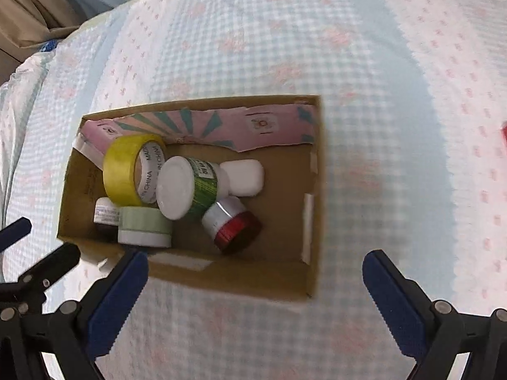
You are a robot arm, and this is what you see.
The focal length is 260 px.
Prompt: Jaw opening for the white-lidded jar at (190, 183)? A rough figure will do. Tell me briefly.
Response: 8 cm, roughly.

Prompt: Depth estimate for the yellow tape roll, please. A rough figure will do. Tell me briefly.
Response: Roughly 26 cm from the viewpoint.

